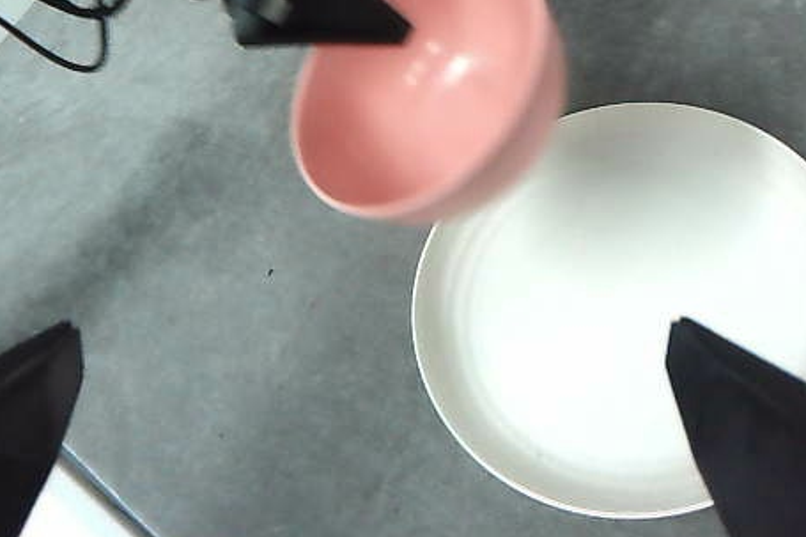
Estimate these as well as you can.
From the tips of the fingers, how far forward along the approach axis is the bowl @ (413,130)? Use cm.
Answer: About 27.0 cm, forward only.
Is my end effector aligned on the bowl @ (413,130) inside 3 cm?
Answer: no
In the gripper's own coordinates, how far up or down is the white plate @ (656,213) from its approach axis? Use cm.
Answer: It's 10.0 cm down.
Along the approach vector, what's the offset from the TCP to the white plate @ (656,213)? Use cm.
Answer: 25.7 cm ahead.
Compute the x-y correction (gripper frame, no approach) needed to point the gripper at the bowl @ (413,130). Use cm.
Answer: It's 2.0 cm right and 6.1 cm down.
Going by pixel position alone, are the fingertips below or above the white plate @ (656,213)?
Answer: The fingertips appear below the white plate @ (656,213) in the camera image.
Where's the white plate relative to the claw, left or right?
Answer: Right, I think.
